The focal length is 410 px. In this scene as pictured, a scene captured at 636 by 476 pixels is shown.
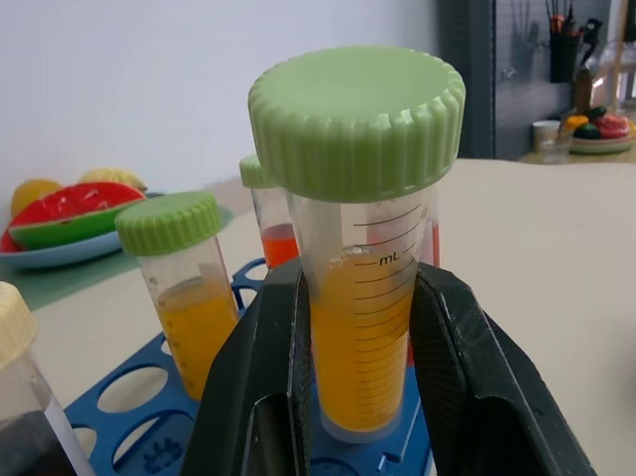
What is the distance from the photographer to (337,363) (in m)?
0.10

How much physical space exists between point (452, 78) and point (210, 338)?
0.13 m

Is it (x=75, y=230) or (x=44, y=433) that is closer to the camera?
(x=44, y=433)

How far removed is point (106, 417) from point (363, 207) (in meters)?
0.15

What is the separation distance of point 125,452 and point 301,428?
12.6 cm

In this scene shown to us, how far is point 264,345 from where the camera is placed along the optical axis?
6.6 cm

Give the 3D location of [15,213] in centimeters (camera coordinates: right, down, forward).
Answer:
(-36.8, -2.9, 49.1)

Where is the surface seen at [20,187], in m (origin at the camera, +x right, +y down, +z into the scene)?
(-0.367, -0.063, 0.496)

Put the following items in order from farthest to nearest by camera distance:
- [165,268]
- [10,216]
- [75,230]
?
[10,216] > [75,230] > [165,268]

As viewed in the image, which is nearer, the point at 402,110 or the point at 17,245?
the point at 402,110

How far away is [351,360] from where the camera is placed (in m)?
0.10

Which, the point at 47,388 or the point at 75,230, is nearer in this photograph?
the point at 47,388

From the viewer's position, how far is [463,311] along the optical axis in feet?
0.24

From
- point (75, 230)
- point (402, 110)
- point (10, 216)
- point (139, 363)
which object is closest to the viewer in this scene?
point (402, 110)

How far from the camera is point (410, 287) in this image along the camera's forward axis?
8.5 cm

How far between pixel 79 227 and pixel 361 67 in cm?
41.9

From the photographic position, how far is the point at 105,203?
0.47 metres

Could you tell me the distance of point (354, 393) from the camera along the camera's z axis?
0.10m

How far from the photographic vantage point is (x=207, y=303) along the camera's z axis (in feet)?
0.50

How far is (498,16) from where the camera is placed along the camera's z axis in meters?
0.99

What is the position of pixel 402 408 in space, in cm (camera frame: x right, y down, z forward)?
(2.6, 5.3, 12.6)

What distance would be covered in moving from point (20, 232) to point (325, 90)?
1.506ft

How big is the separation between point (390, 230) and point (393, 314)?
0.02 metres
